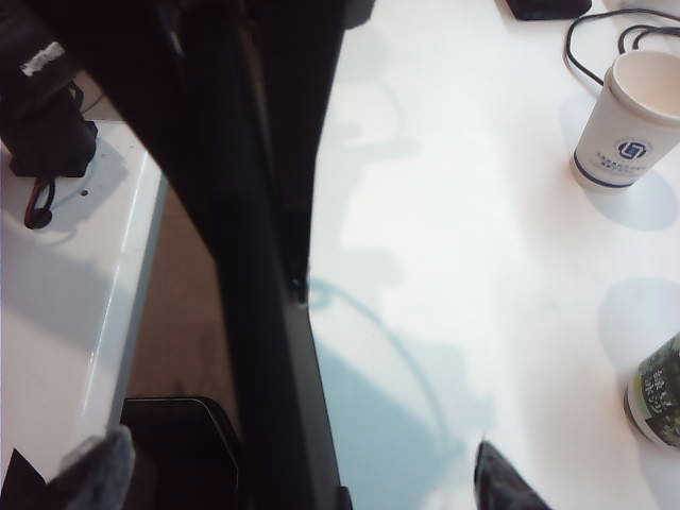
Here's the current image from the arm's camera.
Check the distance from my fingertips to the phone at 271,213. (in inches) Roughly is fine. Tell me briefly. 2 inches in a straight line.
